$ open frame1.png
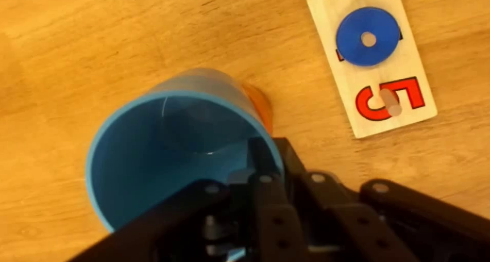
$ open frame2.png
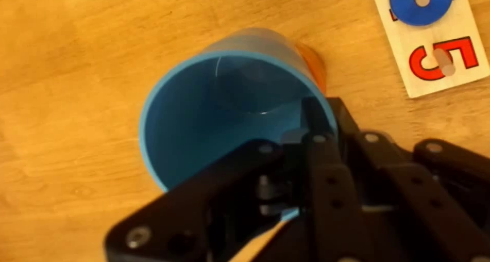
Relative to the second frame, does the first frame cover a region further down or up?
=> up
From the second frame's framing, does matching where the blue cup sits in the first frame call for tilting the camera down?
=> no
